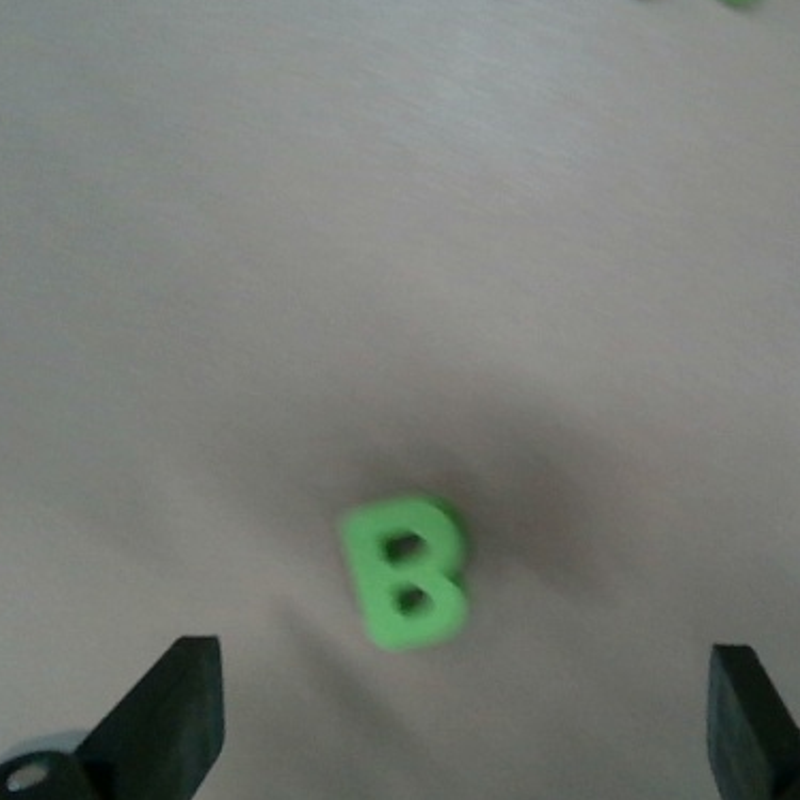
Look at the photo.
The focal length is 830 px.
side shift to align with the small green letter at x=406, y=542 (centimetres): left 1.5
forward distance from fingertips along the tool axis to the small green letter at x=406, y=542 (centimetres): 2.3
